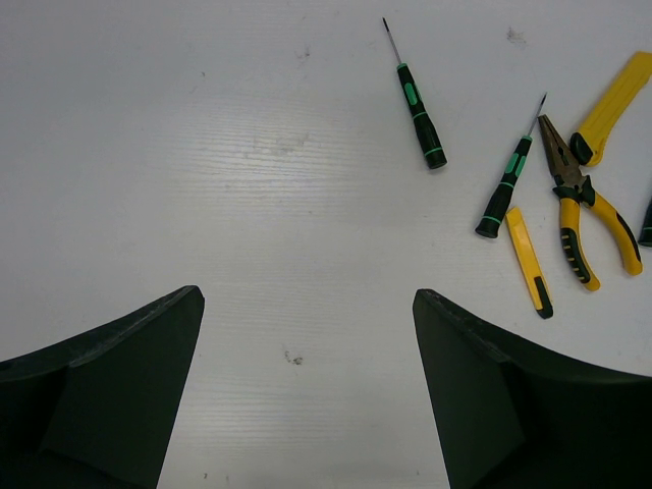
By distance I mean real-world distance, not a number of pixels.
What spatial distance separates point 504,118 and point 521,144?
0.028 metres

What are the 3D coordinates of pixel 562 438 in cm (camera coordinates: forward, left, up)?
(6.0, -3.7, -2.9)

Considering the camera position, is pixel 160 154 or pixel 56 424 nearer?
pixel 56 424

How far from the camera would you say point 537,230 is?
1.162 feet

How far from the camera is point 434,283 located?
1.147 feet

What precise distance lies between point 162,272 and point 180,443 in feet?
0.483

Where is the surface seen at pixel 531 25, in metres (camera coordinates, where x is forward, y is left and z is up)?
(0.364, -0.194, 0.208)

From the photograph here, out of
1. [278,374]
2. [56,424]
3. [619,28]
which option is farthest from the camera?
[619,28]

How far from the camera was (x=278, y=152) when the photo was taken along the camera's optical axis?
1.154 feet

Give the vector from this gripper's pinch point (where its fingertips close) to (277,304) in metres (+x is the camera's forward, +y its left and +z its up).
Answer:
(0.196, 0.033, -0.029)

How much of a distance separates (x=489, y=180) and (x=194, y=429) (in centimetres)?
33.8

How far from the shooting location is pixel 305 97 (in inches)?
13.97

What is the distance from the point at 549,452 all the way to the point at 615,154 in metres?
0.394

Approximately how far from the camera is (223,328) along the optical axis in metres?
0.343

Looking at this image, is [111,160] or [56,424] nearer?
[56,424]

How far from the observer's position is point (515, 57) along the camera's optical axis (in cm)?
36.2

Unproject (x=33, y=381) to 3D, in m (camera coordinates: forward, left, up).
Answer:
(0.064, 0.047, -0.021)

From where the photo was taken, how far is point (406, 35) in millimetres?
360

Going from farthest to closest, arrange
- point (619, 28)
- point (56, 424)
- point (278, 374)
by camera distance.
point (619, 28) → point (278, 374) → point (56, 424)

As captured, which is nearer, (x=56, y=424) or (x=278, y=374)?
(x=56, y=424)

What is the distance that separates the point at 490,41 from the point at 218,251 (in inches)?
12.29

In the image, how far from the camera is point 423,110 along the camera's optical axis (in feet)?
1.139

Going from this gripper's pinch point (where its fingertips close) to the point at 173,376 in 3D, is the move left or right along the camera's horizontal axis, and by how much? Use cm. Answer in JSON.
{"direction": "left", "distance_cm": 4.1}

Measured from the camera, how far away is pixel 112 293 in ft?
1.120

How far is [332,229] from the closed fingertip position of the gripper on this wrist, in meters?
0.204

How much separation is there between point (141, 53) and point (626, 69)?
0.438 meters

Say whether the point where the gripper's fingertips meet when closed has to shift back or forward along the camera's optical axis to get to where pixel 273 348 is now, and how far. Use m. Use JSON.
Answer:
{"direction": "forward", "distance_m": 0.194}
